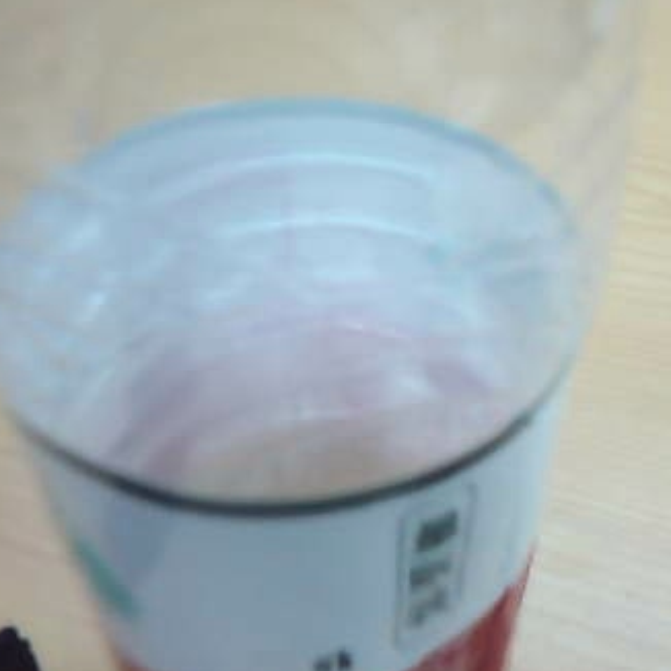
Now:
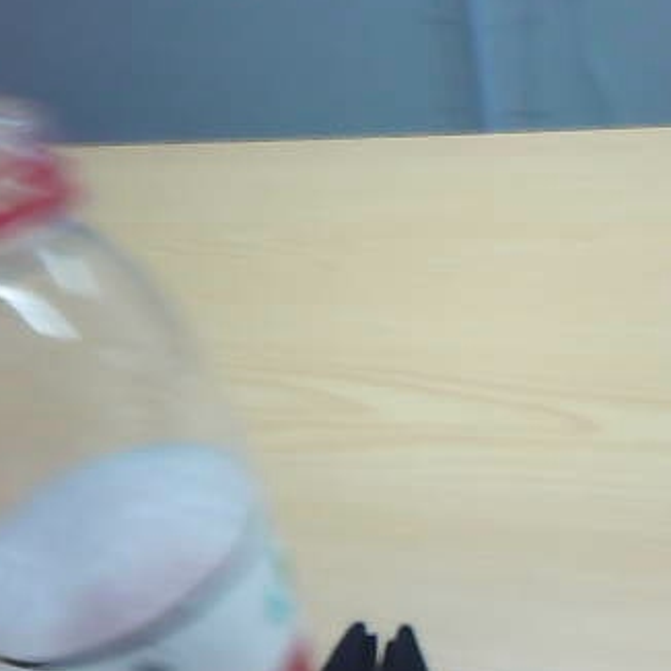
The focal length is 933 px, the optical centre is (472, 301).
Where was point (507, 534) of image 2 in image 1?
[598, 329]
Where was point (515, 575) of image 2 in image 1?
[619, 381]
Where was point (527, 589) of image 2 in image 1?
[639, 401]
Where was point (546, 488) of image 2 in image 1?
[636, 278]
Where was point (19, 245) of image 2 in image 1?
out of view
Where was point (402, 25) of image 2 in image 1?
out of view
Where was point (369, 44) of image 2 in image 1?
out of view
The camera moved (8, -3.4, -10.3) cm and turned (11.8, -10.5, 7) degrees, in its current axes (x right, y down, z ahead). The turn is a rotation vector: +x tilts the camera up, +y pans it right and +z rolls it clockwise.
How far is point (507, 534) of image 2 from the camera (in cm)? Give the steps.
Same point in image 1: (598, 329)
Lens distortion: small
Corrected for the turn = (598, 329) rotated by (-11.8, 10.5, -7) degrees = (800, 503)
Shift in x = 800 - 507 = 293 px
Pixels from centre = 800 - 472 = 328 px
Depth = (focal length * move right - pixels from centre * move ahead) / shift = (933 * 8 - 328 * (-10.3)) / 293 = (7464 - (-3378.4)) / 293 = 10842.4 / 293 = 37.0 cm
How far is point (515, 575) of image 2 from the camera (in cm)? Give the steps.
Same point in image 1: (619, 381)
Lens distortion: small
Corrected for the turn = (619, 381) rotated by (-11.8, 10.5, -7) degrees = (833, 558)
Shift in x = 833 - 515 = 318 px
Pixels from centre = 833 - 472 = 361 px
Depth = (focal length * move right - pixels from centre * move ahead) / shift = (933 * 8 - 361 * (-10.3)) / 318 = (7464 - (-3718.3)) / 318 = 11182.3 / 318 = 35.2 cm
